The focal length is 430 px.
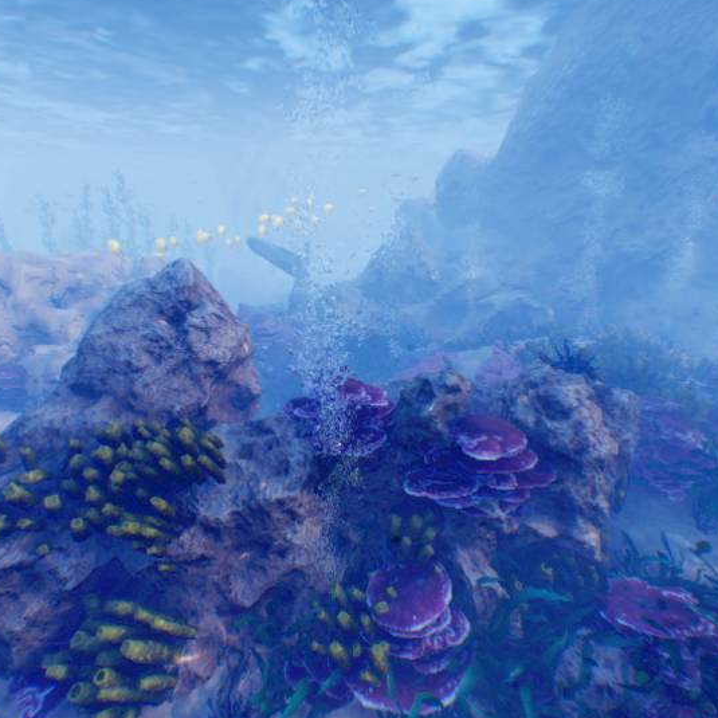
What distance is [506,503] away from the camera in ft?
17.7

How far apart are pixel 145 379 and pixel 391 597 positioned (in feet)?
13.5

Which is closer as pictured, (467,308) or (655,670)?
(655,670)

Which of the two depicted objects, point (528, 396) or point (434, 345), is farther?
point (434, 345)

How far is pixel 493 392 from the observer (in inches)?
328

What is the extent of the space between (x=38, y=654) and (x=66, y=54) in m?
24.9

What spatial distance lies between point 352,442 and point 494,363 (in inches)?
303

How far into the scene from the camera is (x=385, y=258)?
1814 centimetres

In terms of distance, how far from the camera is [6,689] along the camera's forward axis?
451 centimetres

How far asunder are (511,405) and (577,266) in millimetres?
13427

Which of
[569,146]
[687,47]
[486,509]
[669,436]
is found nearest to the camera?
[486,509]

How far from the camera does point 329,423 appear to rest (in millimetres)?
5358

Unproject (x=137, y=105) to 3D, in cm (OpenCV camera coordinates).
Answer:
(-1510, -1729, 2827)

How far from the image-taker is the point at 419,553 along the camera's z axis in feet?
17.2

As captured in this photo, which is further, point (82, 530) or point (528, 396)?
point (528, 396)

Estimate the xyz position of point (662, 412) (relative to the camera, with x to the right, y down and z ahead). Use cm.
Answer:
(531, 93, 772)

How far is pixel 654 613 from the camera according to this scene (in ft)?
15.8

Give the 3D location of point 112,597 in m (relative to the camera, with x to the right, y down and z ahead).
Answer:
(-2.96, 2.85, 5.15)

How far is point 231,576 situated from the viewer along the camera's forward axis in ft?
16.3

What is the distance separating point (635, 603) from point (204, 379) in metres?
5.95

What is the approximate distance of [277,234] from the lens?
153 ft

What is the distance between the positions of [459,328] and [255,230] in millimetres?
40236

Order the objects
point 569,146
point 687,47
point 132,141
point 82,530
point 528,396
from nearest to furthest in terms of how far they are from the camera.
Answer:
point 82,530
point 528,396
point 687,47
point 569,146
point 132,141
